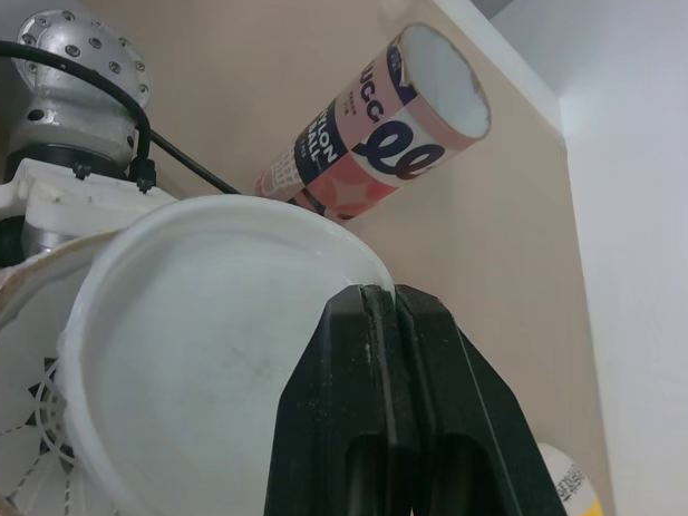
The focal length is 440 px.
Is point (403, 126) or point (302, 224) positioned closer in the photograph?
point (302, 224)

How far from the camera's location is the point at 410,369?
67mm

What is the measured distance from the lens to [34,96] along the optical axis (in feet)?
0.611

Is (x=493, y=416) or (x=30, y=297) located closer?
(x=493, y=416)

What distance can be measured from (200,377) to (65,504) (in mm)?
48

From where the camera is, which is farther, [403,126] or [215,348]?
[403,126]

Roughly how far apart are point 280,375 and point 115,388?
0.034 metres

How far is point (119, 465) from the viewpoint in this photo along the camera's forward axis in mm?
80

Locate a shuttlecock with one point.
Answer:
(15,443)

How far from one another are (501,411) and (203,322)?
6.5 centimetres

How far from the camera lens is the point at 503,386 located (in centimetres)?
6.5

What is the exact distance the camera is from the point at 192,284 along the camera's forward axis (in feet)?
0.316

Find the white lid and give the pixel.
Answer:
(209, 338)

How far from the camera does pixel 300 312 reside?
0.346ft

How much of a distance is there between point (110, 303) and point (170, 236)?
1.7cm

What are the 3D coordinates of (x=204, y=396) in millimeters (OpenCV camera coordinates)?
(-30, 30, 95)

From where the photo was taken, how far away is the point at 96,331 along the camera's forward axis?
82 millimetres

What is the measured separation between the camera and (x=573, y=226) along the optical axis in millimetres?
672

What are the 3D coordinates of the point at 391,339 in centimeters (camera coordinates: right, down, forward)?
(0.8, 1.4, 7.3)
